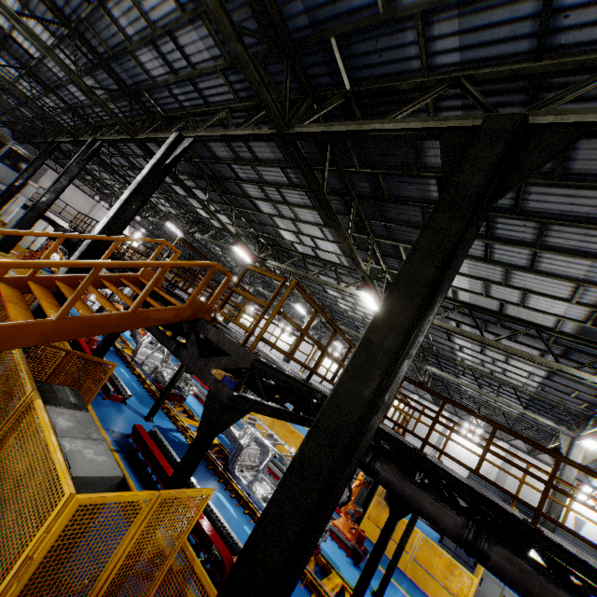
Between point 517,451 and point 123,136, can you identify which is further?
point 517,451

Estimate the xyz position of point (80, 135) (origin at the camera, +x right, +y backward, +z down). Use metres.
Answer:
(-11.03, -15.11, -8.24)

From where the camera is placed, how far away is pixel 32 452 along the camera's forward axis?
138 inches

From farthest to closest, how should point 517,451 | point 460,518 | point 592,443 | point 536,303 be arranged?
point 517,451 > point 592,443 > point 536,303 > point 460,518

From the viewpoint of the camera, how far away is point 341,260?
1304 centimetres

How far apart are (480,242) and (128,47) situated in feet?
34.3

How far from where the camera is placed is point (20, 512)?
327 cm

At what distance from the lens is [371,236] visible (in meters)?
9.45

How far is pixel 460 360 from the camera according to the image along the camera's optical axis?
1625 cm

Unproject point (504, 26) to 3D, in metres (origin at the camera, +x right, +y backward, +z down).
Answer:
(2.52, -3.65, -3.33)

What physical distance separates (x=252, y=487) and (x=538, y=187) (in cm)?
1000

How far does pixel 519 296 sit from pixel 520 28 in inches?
261

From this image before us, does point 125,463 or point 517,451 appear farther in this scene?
point 517,451

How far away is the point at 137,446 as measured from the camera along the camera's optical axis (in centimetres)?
819

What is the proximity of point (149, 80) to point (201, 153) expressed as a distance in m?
2.73

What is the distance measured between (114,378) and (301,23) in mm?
12397

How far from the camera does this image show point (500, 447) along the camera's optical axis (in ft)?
29.0

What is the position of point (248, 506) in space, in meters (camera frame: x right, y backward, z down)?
(-1.49, -8.94, 6.24)

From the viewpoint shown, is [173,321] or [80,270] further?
[80,270]

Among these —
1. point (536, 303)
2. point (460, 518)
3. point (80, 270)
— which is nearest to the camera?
point (460, 518)

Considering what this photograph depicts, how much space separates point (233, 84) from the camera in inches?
280

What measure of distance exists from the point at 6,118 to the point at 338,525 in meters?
40.5

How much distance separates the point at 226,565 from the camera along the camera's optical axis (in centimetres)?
562
